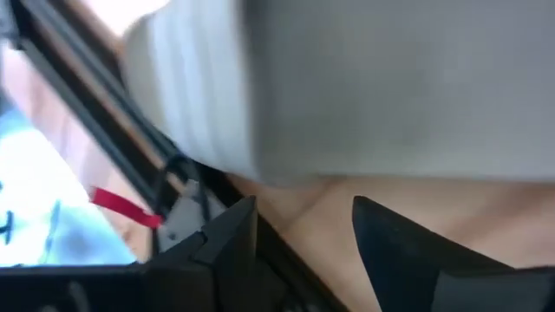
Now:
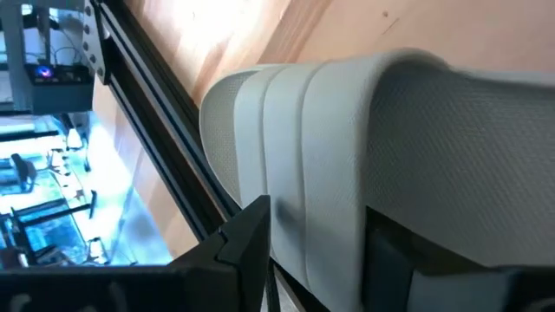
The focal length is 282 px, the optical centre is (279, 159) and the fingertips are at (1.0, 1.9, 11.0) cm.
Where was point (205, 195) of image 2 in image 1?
[138, 149]
